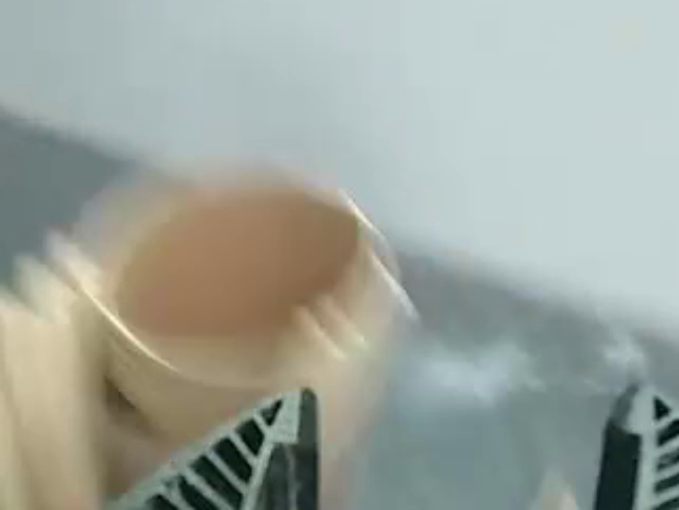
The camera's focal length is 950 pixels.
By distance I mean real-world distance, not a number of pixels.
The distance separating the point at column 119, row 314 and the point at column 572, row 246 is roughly 330 millimeters.
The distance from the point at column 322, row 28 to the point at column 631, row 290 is 223 millimeters.
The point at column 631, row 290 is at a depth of 523 millimeters.
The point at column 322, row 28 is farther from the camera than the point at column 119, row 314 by 256 millimeters.
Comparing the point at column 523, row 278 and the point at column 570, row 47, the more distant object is the point at column 523, row 278.
